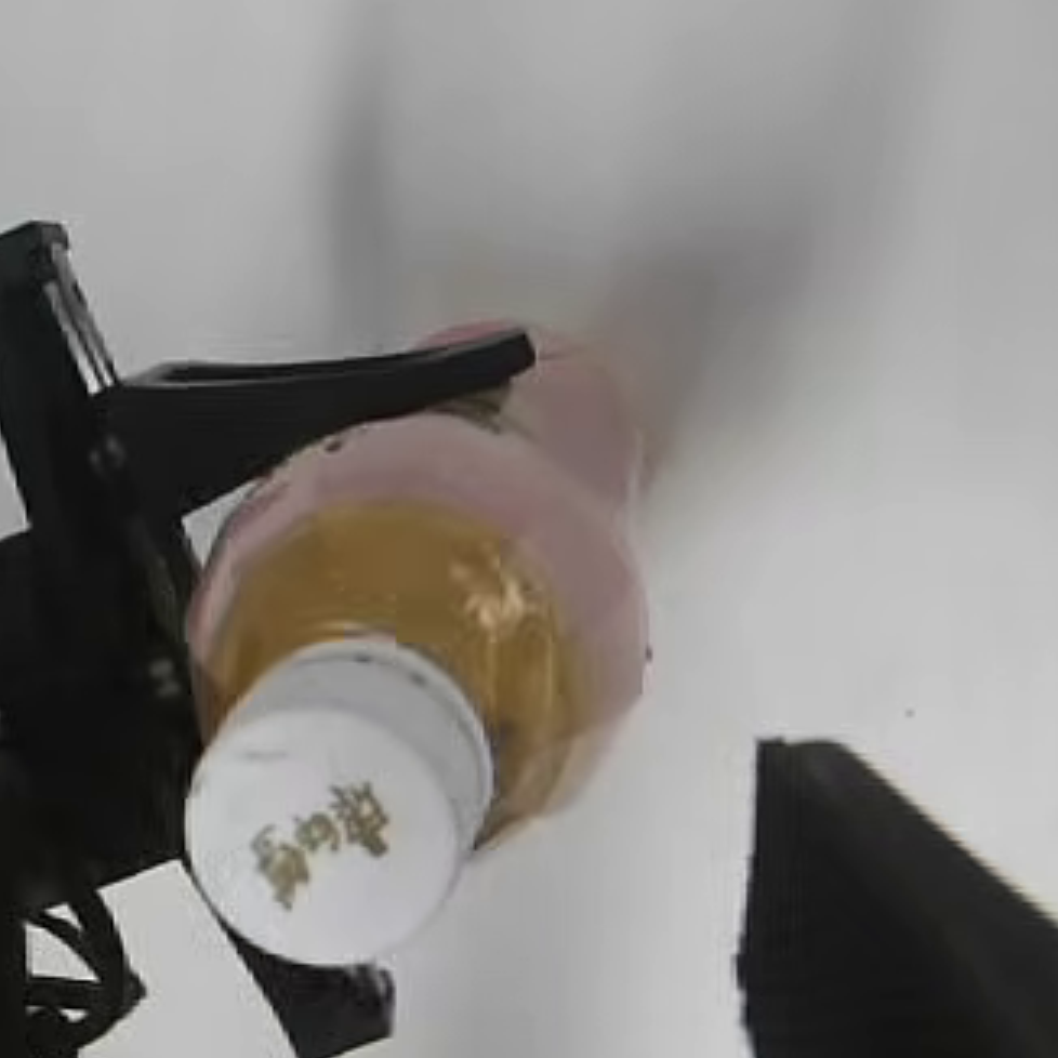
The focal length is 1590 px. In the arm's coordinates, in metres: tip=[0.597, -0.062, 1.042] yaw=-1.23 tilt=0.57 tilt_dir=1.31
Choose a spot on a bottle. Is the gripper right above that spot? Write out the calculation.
Bottle: at (400, 751)
Going straight down, the gripper lands at: (922, 519)
Offset right in the picture: about -0.019 m
Offset up in the picture: about -0.003 m
Picture right, in the arm's axes = (cos(yaw), sin(yaw)) = (cos(-1.23), sin(-1.23)) = (0.334, -0.942)
Picture up, in the arm's axes = (-sin(yaw), cos(yaw)) = (0.942, 0.334)
Move = offset right * picture right + offset up * picture up = -0.019 * (0.334, -0.942) + (-0.003) * (0.942, 0.334) = (-0.009, 0.017) m
Goal = tip + move = (0.597, -0.062) + (-0.009, 0.017) = (0.588, -0.045) m
Length of the move = sqrt((-0.009)^2 + 0.017^2) = 0.019 m
Lined up (within 0.02 m)? 0.019 < 0.02, so yes
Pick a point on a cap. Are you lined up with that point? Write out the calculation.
Cap: at (342, 783)
Going straight down, the gripper lands at: (922, 519)
Offset right in the picture: about -0.024 m
Offset up in the picture: about -0.006 m
Picture right, in the arm's axes = (cos(yaw), sin(yaw)) = (cos(-1.23), sin(-1.23)) = (0.334, -0.942)
Picture up, in the arm's axes = (-sin(yaw), cos(yaw)) = (0.942, 0.334)
Move = offset right * picture right + offset up * picture up = -0.024 * (0.334, -0.942) + (-0.006) * (0.942, 0.334) = (-0.014, 0.021) m
Goal = tip + move = (0.597, -0.062) + (-0.014, 0.021) = (0.583, -0.041) m
Length of the move = sqrt((-0.014)^2 + 0.021^2) = 0.025 m
Lined up (within 0.02 m)? 0.025 >= 0.02, so no
